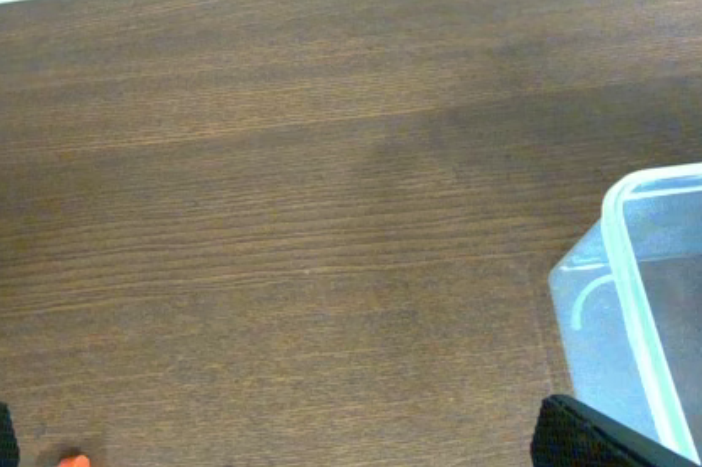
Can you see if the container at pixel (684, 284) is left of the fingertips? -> no
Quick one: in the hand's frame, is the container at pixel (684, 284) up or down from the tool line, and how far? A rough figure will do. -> 8 cm down
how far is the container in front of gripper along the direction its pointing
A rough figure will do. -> 18 cm
